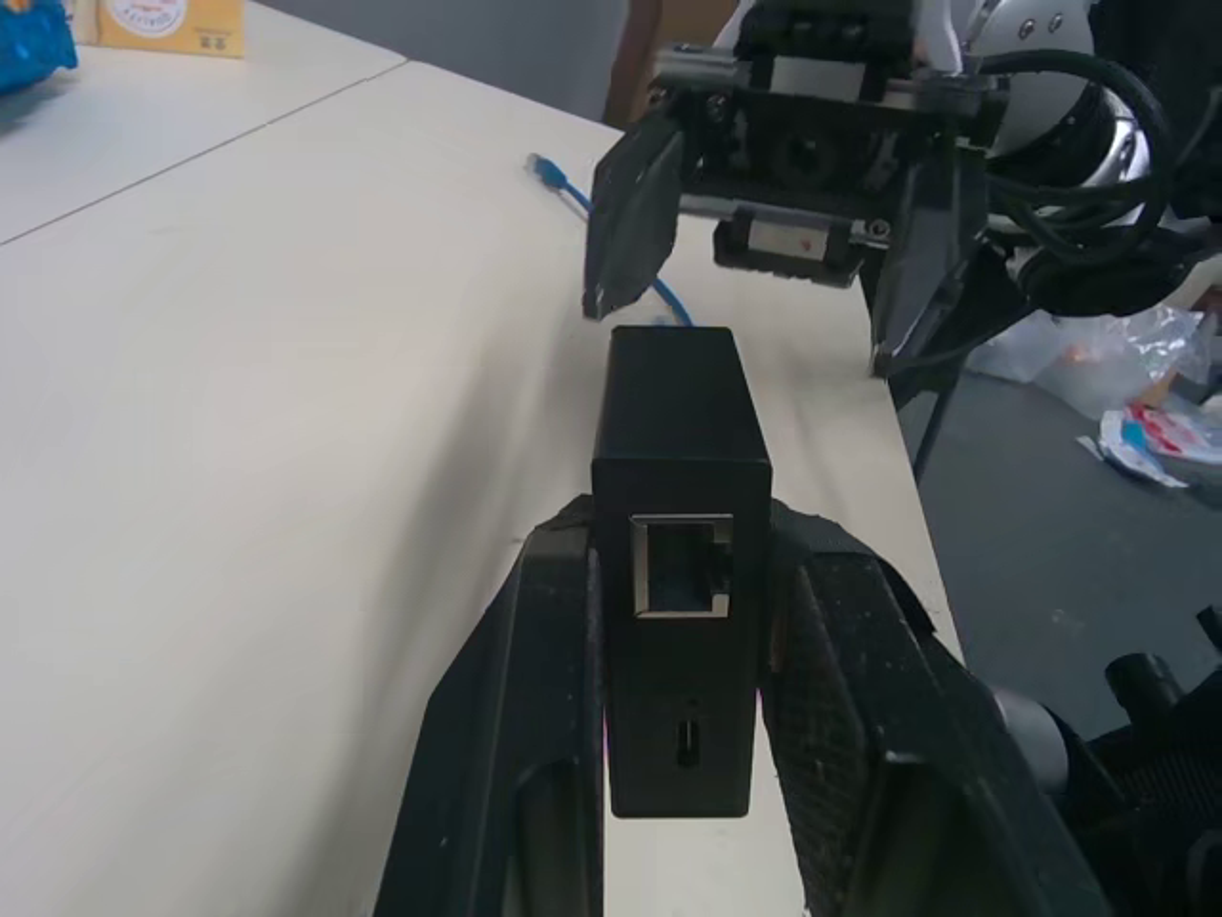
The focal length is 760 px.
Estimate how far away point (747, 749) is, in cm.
8.8
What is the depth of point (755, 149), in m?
0.172
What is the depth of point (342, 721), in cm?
18.6
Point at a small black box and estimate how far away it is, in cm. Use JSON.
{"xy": [680, 457], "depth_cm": 7.7}
